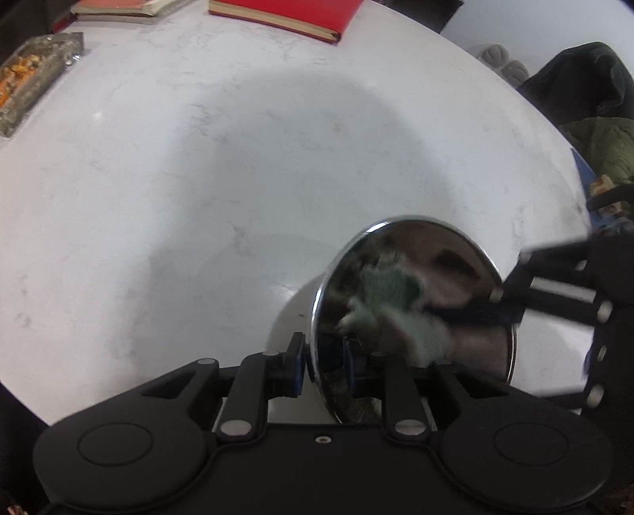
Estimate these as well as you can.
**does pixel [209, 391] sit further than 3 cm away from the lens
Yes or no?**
Yes.

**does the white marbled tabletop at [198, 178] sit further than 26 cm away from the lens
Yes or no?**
No.

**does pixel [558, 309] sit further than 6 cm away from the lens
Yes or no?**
Yes.

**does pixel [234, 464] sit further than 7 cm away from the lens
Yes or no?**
No.

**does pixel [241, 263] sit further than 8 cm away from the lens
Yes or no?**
Yes.

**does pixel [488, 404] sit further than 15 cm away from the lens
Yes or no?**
No.

